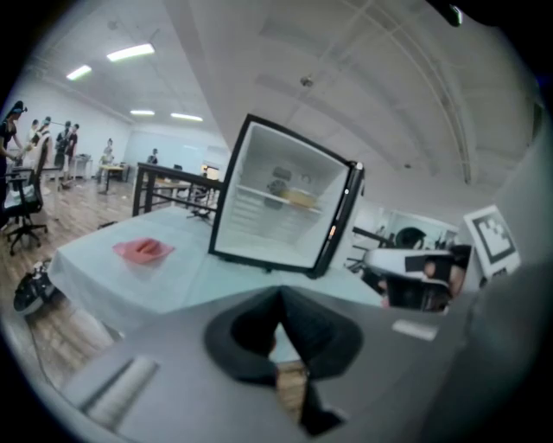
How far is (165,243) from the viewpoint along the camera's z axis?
374 millimetres

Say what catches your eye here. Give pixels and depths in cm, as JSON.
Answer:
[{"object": "container", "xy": [300, 199], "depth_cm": 44.3}]

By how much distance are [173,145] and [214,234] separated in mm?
5014

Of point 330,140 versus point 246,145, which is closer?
point 246,145

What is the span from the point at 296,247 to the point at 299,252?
0.162 ft

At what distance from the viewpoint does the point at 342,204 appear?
1.431 ft

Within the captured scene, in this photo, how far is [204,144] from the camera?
11.309 ft

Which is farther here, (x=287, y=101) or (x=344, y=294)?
(x=287, y=101)

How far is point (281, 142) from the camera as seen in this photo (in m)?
0.387

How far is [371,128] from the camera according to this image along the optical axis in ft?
7.290

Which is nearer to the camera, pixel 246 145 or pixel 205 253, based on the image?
pixel 246 145

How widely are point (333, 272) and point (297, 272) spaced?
22.8 centimetres

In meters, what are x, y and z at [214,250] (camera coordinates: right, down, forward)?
(-0.200, 0.087, 0.385)

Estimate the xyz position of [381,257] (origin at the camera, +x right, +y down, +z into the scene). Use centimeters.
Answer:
(11.2, 3.7, 11.7)

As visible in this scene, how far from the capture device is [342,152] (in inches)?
123.44

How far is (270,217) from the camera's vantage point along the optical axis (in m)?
0.613

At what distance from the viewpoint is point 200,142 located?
3392 millimetres

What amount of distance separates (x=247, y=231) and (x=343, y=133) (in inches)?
147.93
